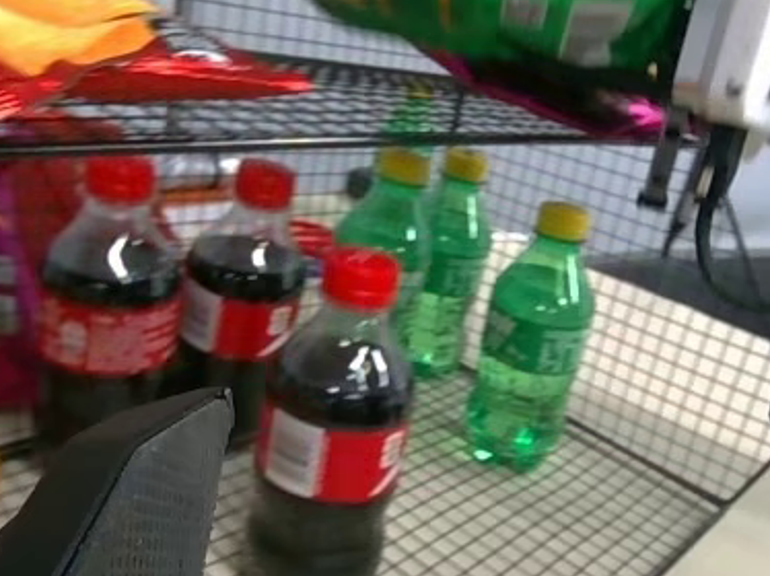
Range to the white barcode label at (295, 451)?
30.7 centimeters.

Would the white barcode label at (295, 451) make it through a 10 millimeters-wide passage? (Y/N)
N.

